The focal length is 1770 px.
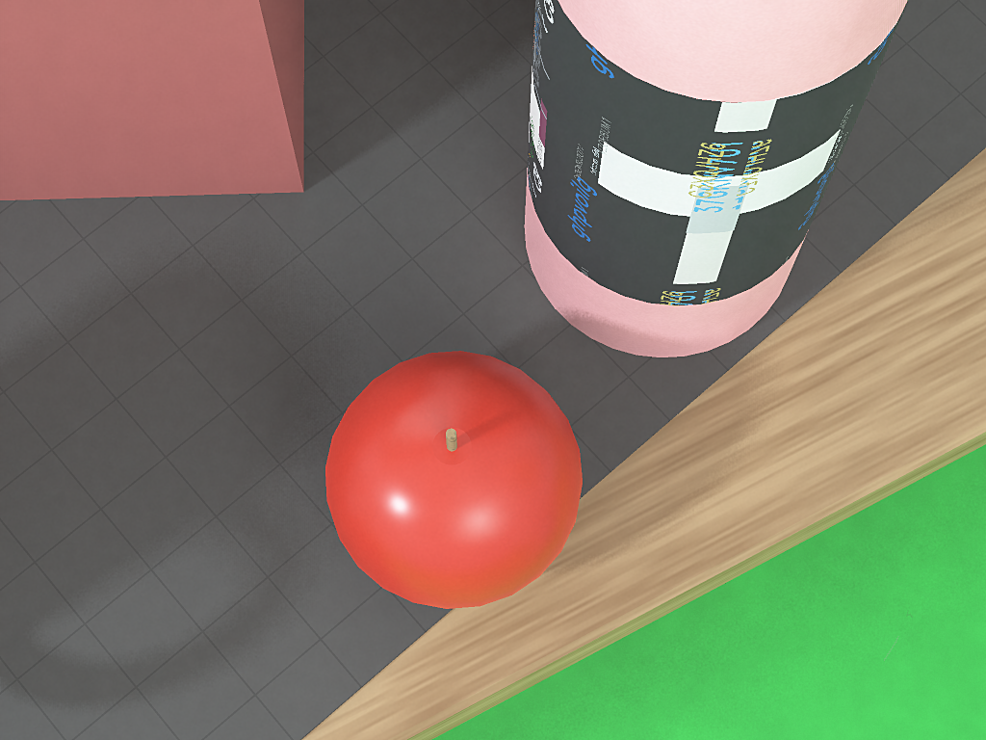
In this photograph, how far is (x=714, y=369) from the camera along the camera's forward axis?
0.483 meters

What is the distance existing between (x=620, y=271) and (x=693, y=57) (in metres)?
0.111

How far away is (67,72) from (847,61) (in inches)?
7.65

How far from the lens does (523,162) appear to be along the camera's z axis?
0.503 meters

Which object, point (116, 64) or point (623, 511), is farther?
point (623, 511)

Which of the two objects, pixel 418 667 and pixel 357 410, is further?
pixel 418 667

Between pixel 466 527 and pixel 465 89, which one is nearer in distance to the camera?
pixel 466 527

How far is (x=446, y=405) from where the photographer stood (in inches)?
16.49

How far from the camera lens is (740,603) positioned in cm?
107.8

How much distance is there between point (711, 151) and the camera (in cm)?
36.3

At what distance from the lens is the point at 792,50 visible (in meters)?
0.324

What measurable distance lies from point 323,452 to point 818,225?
0.152 meters

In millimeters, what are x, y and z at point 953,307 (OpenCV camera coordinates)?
(128, -17, 491)

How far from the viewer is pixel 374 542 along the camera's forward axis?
421 millimetres

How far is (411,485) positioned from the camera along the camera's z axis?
413 mm

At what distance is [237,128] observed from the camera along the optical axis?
46.1 cm

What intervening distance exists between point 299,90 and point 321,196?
30 mm

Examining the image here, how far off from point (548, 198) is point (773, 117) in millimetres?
93

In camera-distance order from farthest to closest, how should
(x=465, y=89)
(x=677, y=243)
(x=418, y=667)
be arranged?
1. (x=465, y=89)
2. (x=418, y=667)
3. (x=677, y=243)

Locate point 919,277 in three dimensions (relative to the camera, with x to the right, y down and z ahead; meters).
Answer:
(0.119, -0.026, 0.494)

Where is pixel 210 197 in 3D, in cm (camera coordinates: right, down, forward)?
(-8.0, -4.9, 49.9)

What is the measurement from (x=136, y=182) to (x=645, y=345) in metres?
0.148

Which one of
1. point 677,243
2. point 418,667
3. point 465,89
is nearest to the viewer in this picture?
point 677,243
